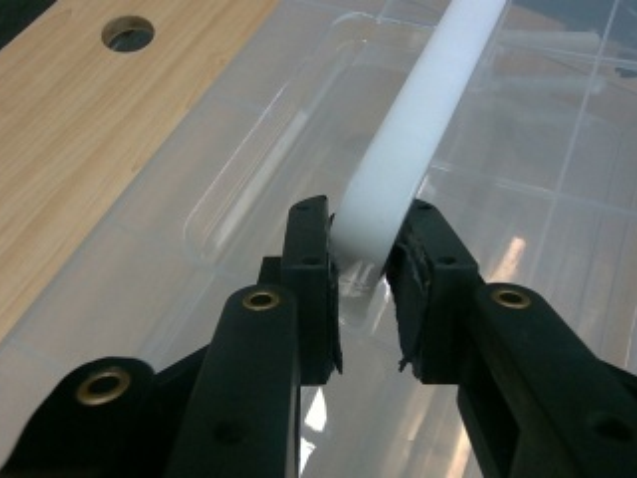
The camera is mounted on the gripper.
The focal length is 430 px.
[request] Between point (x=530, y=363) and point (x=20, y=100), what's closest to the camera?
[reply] Point (x=530, y=363)
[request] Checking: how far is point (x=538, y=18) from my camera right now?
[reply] Roughly 45 cm
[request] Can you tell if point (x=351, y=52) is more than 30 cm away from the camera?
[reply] Yes
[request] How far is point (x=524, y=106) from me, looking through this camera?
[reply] Roughly 40 cm
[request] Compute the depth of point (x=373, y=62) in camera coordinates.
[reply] Roughly 42 cm
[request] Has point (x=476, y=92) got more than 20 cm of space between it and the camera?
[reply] Yes
